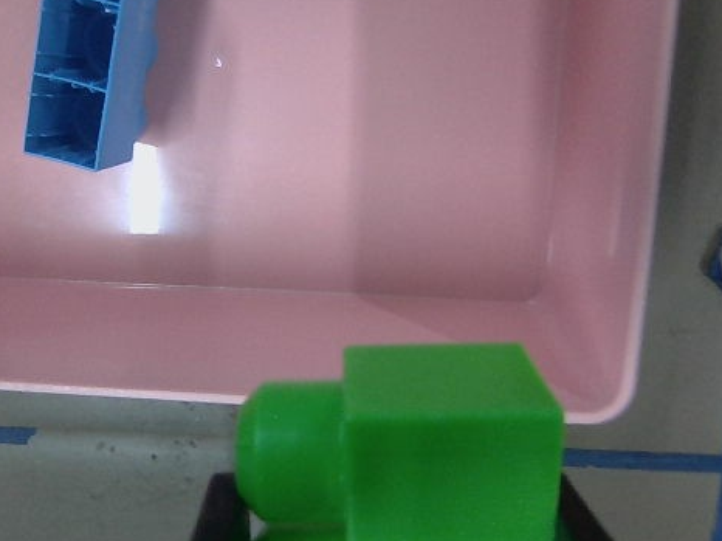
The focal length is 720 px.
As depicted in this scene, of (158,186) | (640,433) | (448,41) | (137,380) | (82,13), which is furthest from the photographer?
(640,433)

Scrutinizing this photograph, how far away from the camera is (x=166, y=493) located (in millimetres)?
386

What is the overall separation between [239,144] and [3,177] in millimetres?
117

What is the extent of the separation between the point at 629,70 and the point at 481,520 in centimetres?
17.8

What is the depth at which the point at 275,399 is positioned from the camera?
138 millimetres

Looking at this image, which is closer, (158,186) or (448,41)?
(448,41)

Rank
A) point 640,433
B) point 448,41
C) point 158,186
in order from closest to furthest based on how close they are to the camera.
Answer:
point 448,41 → point 158,186 → point 640,433

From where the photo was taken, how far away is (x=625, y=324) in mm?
247

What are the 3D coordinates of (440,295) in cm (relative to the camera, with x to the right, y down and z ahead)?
(3.8, 1.2, 34.9)

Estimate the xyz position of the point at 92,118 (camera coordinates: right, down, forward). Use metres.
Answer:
(-0.113, -0.064, 0.298)

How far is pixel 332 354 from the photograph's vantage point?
0.288 m

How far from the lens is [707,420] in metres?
0.362

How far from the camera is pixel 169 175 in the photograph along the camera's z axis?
338 millimetres

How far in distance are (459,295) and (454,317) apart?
0.021 metres

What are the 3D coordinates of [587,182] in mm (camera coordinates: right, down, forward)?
(89, -35, 287)

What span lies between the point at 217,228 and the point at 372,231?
0.075m

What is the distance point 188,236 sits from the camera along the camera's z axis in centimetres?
34.6

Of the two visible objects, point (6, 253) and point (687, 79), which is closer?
point (687, 79)

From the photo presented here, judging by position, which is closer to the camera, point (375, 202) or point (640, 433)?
point (375, 202)

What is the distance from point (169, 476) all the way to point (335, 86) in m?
0.221

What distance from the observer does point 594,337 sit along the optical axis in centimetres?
27.5

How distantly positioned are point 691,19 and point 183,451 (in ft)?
1.047

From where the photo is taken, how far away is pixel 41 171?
1.116 ft
